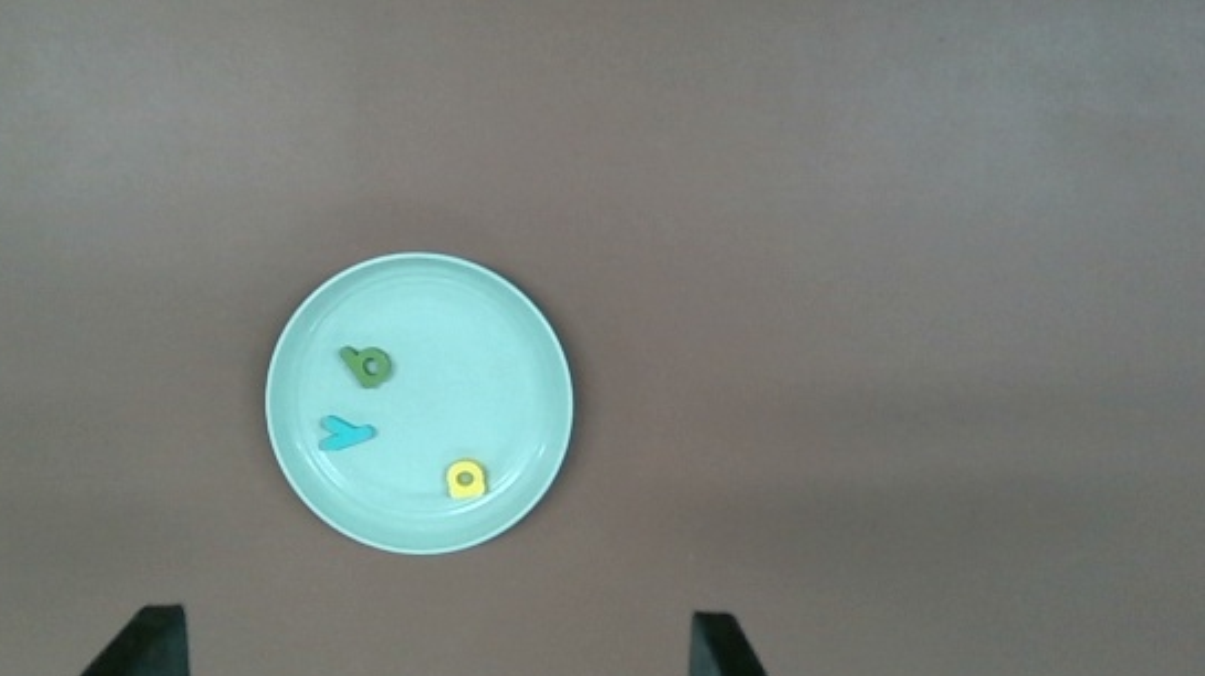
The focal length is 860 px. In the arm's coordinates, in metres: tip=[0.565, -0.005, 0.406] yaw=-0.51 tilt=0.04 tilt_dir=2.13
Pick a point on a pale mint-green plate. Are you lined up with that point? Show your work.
Pale mint-green plate: pixel (520, 350)
Going straight down, the gripper lands at: (501, 350)
Error right in the image ≈ 0.013 m
Error up in the image ≈ 0.000 m
Image right, in the arm's axes = (cos(yaw), sin(yaw)) = (cos(-0.51), sin(-0.51)) = (0.873, -0.488)
Image up, in the arm's axes = (-sin(yaw), cos(yaw)) = (0.488, 0.873)
Move = error right × image right + error up × image up = 0.013 × (0.873, -0.488) + 0.000 × (0.488, 0.873) = (0.011, -0.006) m
Target = tip + move = (0.565, -0.005) + (0.011, -0.006) = (0.576, -0.011) m
Distance to move = √(0.011² + (-0.006)²) = 0.013 m
Lined up (within 0.02 m)? 0.013 < 0.02, so yes
